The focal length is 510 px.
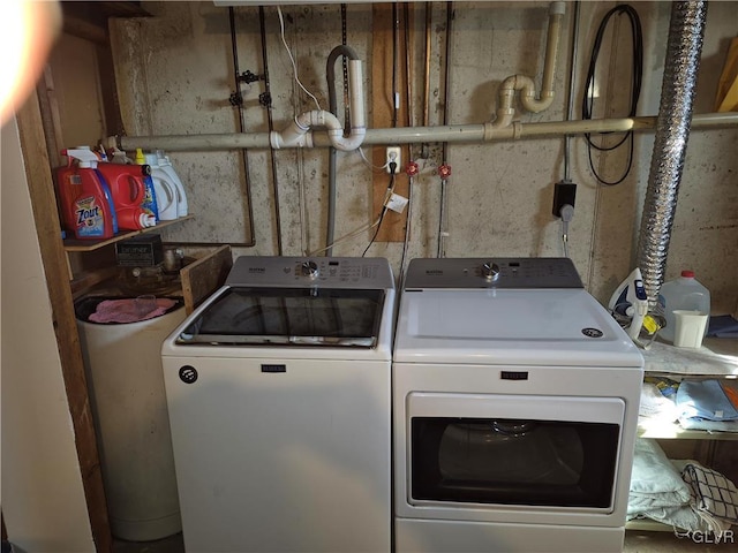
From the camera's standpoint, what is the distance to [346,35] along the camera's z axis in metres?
1.95

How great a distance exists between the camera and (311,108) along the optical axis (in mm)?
2025

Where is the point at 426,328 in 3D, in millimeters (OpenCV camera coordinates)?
(170, 156, 1506)

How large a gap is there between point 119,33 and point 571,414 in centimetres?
214

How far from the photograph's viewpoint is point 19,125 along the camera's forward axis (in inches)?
51.9

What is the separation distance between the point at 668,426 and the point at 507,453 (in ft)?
2.04

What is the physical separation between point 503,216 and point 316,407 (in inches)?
45.0

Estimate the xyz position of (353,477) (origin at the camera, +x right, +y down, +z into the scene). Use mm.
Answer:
(-46, 592, 1485)

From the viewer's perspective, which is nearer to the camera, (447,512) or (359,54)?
(447,512)

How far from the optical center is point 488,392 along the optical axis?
1.38m

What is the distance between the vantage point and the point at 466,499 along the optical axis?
59.5 inches

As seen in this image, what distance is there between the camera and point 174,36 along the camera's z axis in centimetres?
201

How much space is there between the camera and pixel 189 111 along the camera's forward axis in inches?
81.8

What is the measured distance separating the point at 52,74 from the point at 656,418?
2426 millimetres

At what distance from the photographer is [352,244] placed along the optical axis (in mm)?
2162

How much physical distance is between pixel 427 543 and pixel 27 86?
1.74 meters

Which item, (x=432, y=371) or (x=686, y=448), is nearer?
(x=432, y=371)

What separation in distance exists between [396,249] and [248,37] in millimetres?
1028

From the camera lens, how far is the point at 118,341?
5.41 ft

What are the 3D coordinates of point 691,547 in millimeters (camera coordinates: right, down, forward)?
(1166, 983, 1828)

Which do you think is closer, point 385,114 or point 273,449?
point 273,449
